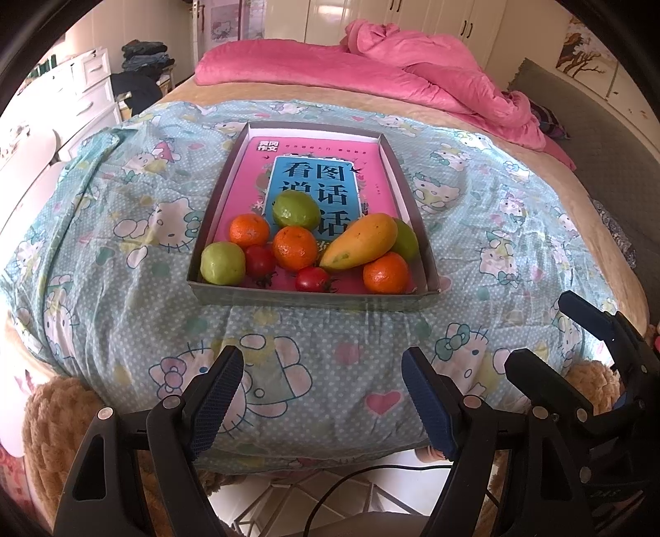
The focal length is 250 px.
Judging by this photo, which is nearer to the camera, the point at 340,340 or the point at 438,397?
the point at 438,397

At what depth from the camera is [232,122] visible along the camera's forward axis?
399 mm

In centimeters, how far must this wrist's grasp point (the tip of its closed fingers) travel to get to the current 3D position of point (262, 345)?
9.4

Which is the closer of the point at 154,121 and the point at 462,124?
the point at 154,121

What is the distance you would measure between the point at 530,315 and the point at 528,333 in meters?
0.032

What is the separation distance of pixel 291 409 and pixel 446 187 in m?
0.407

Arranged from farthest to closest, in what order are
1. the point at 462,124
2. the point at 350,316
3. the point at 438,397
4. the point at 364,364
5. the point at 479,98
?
the point at 462,124 > the point at 479,98 > the point at 350,316 > the point at 364,364 > the point at 438,397

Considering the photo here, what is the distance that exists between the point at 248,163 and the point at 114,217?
0.204 meters

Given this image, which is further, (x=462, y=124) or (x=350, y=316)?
(x=462, y=124)

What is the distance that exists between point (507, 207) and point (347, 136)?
341 mm

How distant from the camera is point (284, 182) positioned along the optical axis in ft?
1.013

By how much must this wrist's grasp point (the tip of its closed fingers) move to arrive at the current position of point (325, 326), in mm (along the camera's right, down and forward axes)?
(0, 4, 94)

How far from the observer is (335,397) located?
19.5cm

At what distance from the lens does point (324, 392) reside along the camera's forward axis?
196 mm

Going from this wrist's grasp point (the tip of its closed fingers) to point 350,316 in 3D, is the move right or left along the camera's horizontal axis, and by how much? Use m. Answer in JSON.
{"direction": "right", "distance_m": 0.023}

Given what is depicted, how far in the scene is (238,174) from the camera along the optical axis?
30.8cm

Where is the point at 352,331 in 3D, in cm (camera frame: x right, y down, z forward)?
(2.4, 4.3, 22.4)

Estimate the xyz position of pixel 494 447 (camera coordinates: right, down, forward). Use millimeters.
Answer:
(49, 47, 49)

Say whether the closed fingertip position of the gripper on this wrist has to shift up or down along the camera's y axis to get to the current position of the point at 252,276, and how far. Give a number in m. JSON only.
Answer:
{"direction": "up", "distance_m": 0.040}

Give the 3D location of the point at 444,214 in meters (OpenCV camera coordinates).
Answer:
(0.167, -0.096, 0.319)

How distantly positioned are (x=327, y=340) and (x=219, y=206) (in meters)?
0.188

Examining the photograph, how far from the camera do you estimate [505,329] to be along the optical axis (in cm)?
24.5

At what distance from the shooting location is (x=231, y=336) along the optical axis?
204 millimetres

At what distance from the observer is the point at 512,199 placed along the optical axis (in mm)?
416

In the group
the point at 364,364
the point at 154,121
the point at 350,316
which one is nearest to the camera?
the point at 364,364

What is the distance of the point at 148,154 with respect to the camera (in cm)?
30.6

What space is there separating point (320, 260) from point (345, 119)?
0.413 meters
